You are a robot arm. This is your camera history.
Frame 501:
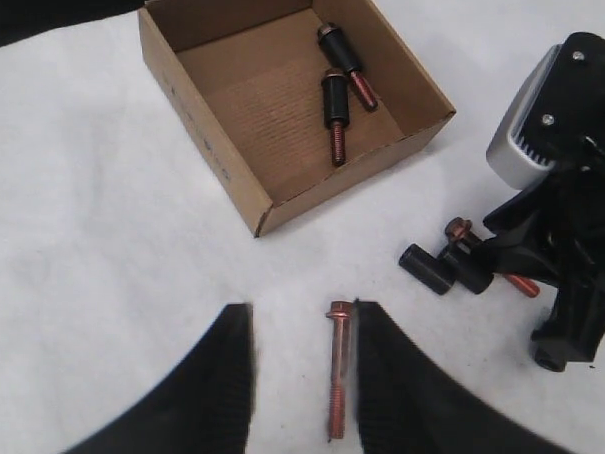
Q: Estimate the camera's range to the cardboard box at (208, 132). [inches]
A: Estimated at 12 inches.
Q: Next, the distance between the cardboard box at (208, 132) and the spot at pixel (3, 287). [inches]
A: I get 6 inches.
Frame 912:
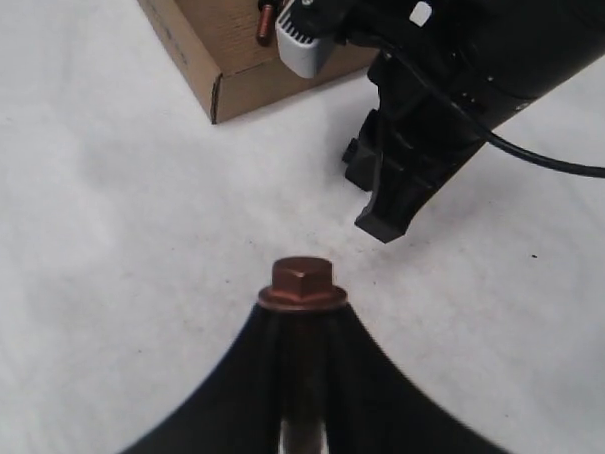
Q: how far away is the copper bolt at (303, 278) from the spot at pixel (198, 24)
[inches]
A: I'd say 12 inches.
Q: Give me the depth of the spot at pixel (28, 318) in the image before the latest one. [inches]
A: Looks like 11 inches.
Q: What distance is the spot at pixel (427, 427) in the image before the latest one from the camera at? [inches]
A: Depth: 3 inches.
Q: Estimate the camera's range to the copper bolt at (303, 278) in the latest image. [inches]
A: 4 inches, roughly.
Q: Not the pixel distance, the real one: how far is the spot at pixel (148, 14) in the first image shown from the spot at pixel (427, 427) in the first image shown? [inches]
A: That's roughly 12 inches.
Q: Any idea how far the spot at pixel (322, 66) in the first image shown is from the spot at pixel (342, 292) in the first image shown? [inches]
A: I'd say 7 inches.
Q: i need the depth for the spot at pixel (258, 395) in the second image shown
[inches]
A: The camera is 3 inches from the spot at pixel (258, 395) in the second image shown.
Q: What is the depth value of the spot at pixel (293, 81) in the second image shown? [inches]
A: Roughly 13 inches.
